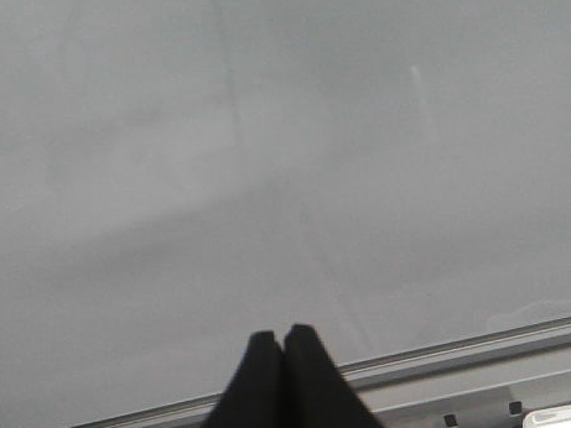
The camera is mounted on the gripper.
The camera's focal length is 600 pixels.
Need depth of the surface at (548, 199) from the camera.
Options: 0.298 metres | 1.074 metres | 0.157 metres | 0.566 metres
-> 0.298 metres
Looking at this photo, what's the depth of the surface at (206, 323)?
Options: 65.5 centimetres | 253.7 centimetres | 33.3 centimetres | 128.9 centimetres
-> 33.3 centimetres
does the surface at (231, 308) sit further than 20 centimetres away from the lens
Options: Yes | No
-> Yes
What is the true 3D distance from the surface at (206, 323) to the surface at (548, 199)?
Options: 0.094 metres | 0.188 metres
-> 0.188 metres
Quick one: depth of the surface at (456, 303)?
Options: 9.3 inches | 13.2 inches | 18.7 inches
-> 13.2 inches
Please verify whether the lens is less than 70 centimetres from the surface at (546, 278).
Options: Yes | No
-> Yes
